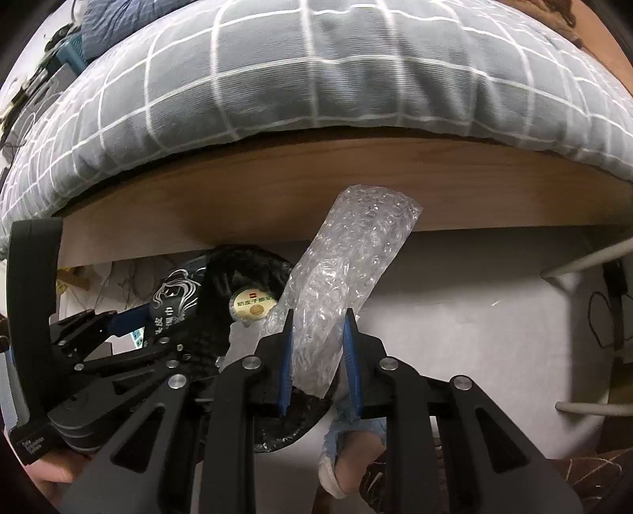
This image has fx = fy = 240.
The distance between the lens and the point at <284, 308> is 137 mm.
Seen from the camera, the point at <379, 292> lies at a depth of 535 mm.
In the depth comparison of the point at <404, 265> and the point at <373, 78>, the closer one is the point at <373, 78>.
Checking the point at <144, 102> against the point at <211, 193>, the one with less depth is the point at <144, 102>.
